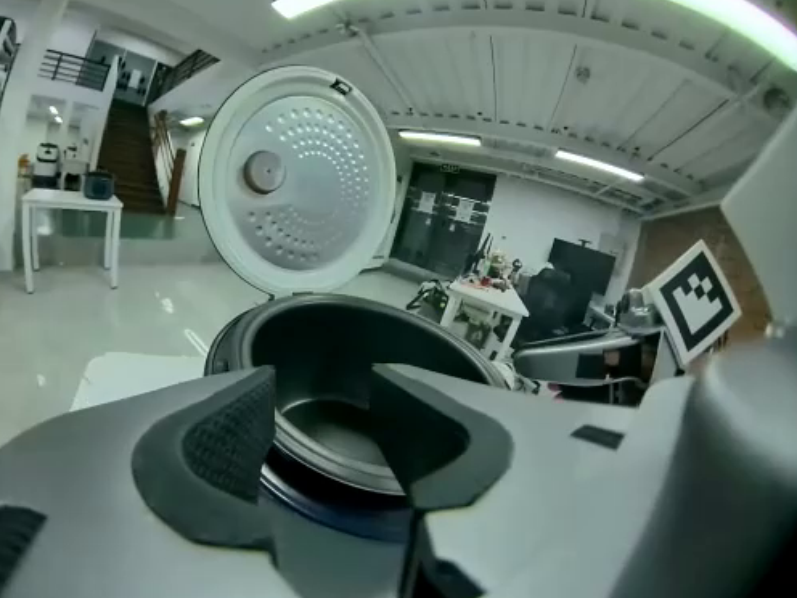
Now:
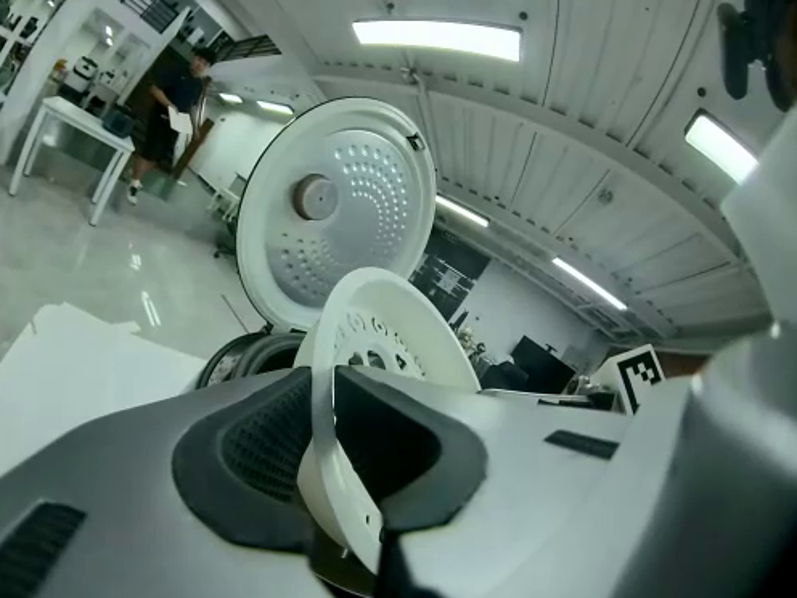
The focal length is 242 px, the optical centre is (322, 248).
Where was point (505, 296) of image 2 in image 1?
[523, 206]
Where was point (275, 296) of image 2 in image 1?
[267, 270]
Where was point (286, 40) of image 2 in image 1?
[220, 46]
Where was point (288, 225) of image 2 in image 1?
[251, 204]
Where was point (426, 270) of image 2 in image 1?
[439, 209]
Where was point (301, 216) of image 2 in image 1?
[258, 192]
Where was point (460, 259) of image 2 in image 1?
[467, 186]
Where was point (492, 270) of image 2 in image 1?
[502, 186]
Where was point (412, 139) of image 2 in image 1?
[336, 86]
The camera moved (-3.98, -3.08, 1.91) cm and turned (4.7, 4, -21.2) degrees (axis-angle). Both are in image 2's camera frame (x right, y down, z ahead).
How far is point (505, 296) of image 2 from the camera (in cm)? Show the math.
Match in image 1: (523, 206)
Lens distortion: too large to triangulate
Depth ≈ 393.8 cm
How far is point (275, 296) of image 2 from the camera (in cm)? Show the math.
Match in image 1: (267, 270)
Lens distortion: small
With the camera's turn undone = (267, 270) rotated by (-4.7, -4, 21.2) degrees = (241, 265)
Disparity in x = 241 − 275 = -34 px
Pixels from centre = 241 − 322 = -81 px
Depth = (focal length × move right − pixels from centre × move ahead) / disparity = (242 × (-3.98) − (-81) × 1.91) / (-34) = (-963.16 − (-154.71)) / (-34) = -808.45 / (-34) = 23.8 cm
